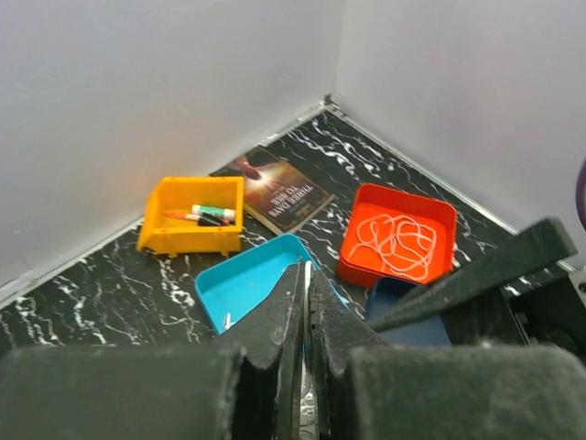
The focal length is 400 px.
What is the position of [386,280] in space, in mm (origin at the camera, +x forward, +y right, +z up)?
(630, 151, -97)

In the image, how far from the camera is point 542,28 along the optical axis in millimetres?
575

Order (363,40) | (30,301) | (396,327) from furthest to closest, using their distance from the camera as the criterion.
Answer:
(363,40), (30,301), (396,327)

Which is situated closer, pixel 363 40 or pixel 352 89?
pixel 363 40

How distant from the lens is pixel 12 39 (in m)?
0.473

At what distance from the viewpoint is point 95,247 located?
70.9 cm

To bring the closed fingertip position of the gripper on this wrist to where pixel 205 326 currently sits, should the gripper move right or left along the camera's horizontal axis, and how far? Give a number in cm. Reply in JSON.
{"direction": "left", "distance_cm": 14.0}

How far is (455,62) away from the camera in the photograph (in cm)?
70.6

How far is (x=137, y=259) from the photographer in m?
0.697

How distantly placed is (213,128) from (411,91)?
1.348ft

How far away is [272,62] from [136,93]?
284mm

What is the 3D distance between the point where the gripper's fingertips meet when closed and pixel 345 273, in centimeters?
52.8

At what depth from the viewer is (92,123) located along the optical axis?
0.601m

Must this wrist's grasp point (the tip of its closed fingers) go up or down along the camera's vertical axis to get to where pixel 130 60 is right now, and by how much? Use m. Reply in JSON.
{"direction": "up", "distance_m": 0.250}

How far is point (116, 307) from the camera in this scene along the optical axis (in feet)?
2.113

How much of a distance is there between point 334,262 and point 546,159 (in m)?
0.415

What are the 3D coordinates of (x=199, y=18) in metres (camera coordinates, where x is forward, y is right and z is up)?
(0.621, -0.145, 0.312)

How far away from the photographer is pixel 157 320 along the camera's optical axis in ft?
2.075

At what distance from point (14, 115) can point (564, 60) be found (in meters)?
0.776

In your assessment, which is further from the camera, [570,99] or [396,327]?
[570,99]

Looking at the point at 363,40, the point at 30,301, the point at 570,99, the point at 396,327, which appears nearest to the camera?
the point at 396,327

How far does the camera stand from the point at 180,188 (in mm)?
721

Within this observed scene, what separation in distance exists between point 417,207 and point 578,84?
1.037ft

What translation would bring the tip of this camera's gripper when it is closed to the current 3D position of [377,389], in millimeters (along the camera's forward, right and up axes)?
(-117, 2, 5)

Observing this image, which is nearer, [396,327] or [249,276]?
[396,327]

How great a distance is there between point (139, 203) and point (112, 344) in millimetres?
264

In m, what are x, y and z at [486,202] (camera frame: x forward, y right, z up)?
(0.810, 0.407, 0.037)
